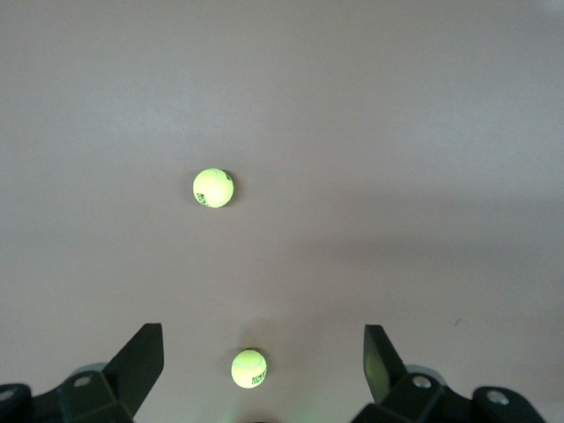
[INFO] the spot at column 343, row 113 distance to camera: 0.605 metres.
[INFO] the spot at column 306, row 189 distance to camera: 0.630 metres.
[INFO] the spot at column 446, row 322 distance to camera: 0.683 metres.
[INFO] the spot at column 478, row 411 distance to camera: 0.095 metres.
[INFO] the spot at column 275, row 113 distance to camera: 0.604 metres.
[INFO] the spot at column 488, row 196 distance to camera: 0.636 metres.
